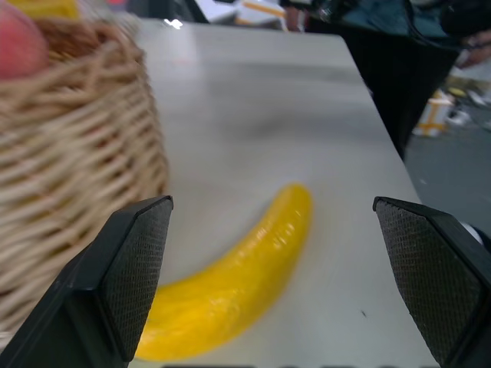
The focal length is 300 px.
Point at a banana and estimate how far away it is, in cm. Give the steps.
Pixel: (238, 276)
Edges: (213, 263), (257, 318)
Apparent span = √((257 - 213)² + (318 - 263)²) = 70 px
Actual span ≈ 3.4 cm
Distance = focal length × actual span / apparent span = 300 × 3.4 / 70 = 14.6 cm
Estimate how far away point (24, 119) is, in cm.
10.1
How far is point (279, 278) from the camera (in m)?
0.156
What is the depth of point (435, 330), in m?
0.070
